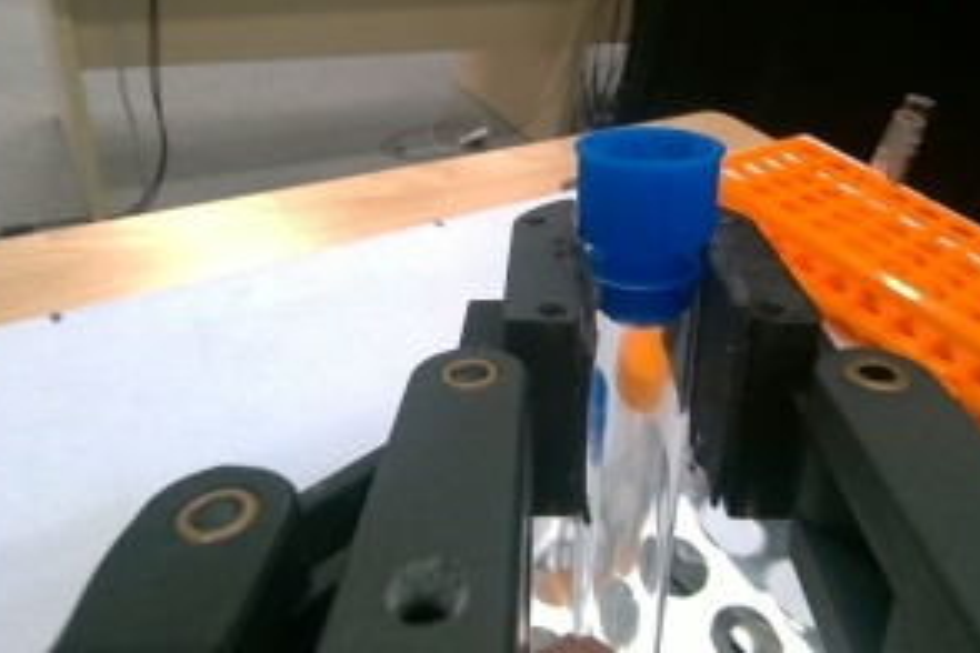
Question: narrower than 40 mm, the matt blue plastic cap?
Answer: yes

